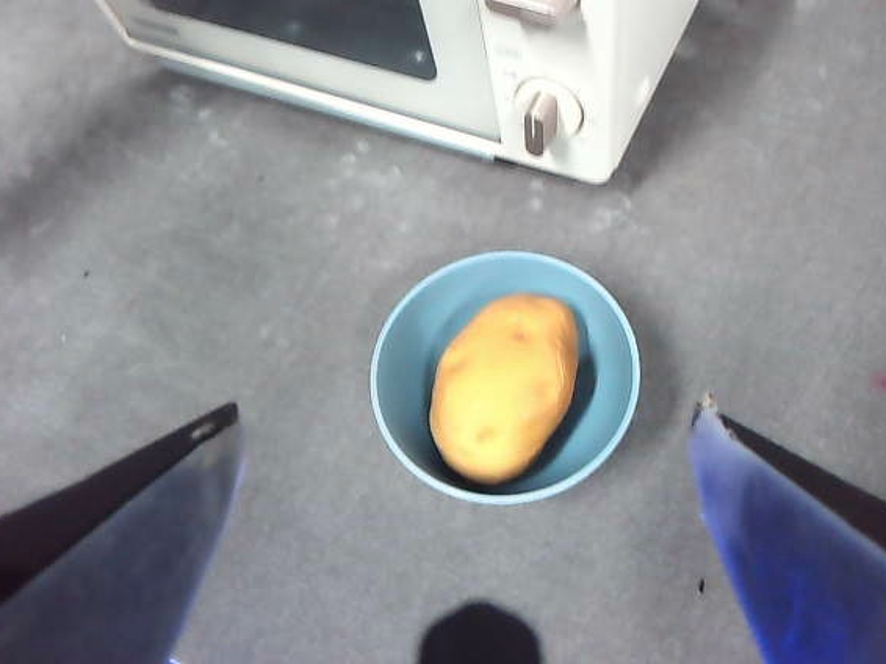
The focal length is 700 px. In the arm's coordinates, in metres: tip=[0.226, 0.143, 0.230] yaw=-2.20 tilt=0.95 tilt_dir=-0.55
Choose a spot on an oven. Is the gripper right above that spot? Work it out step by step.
Oven: pixel (628, 7)
Going straight down, the gripper lands at: (517, 610)
Error right in the image ≈ 0.060 m
Error up in the image ≈ 0.210 m
Image right, in the arm's axes = (cos(yaw), sin(yaw)) = (cos(-2.20), sin(-2.20)) = (-0.589, -0.808)
Image up, in the arm's axes = (-sin(yaw), cos(yaw)) = (0.808, -0.589)
Move = error right × image right + error up × image up = 0.060 × (-0.589, -0.808) + 0.210 × (0.808, -0.589) = (0.134, -0.172) m
Goal = tip + move = (0.226, 0.143) + (0.134, -0.172) = (0.360, -0.029) m
Length of the move = √(0.134² + (-0.172)²) = 0.218 m
Lined up (within 0.02 m)? 0.218 ≥ 0.02, so no
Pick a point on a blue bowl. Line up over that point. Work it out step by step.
Blue bowl: pixel (401, 384)
Going straight down, the gripper lands at: (517, 610)
Error right in the image ≈ -0.052 m
Error up in the image ≈ 0.095 m
Image right, in the arm's axes = (cos(yaw), sin(yaw)) = (cos(-2.20), sin(-2.20)) = (-0.589, -0.808)
Image up, in the arm's axes = (-sin(yaw), cos(yaw)) = (0.808, -0.589)
Move = error right × image right + error up × image up = -0.052 × (-0.589, -0.808) + 0.095 × (0.808, -0.589) = (0.107, -0.014) m
Goal = tip + move = (0.226, 0.143) + (0.107, -0.014) = (0.333, 0.129) m
Length of the move = √(0.107² + (-0.014)²) = 0.108 m
Lined up before moving (within 0.02 m)? 0.108 ≥ 0.02, so no
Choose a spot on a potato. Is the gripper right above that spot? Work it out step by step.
Potato: pixel (503, 387)
Going straight down, the gripper lands at: (517, 610)
Error right in the image ≈ -0.001 m
Error up in the image ≈ 0.080 m
Image right, in the arm's axes = (cos(yaw), sin(yaw)) = (cos(-2.20), sin(-2.20)) = (-0.589, -0.808)
Image up, in the arm's axes = (-sin(yaw), cos(yaw)) = (0.808, -0.589)
Move = error right × image right + error up × image up = -0.001 × (-0.589, -0.808) + 0.080 × (0.808, -0.589) = (0.065, -0.046) m
Goal = tip + move = (0.226, 0.143) + (0.065, -0.046) = (0.291, 0.097) m
Length of the move = √(0.065² + (-0.046)²) = 0.080 m
Lined up (within 0.02 m)? 0.080 ≥ 0.02, so no
